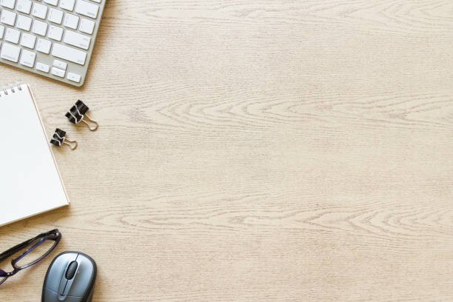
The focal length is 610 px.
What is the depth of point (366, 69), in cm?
72.8
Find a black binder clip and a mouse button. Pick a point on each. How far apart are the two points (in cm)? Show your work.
Black binder clip: pixel (81, 115), depth ≈ 70.1 cm
Mouse button: pixel (58, 272), depth ≈ 69.1 cm
Gap in the image plane ≈ 17.9 cm
Depth gap = 70.1 − 69.1 = 1.0 cm
Distance = √(gap in the image plane² + depth gap²) = √(17.9² + 1.0²) = 17.9 cm
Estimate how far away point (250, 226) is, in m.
0.72
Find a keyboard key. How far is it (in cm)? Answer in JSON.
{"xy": [69, 53], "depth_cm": 69.8}
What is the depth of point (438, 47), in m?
0.73
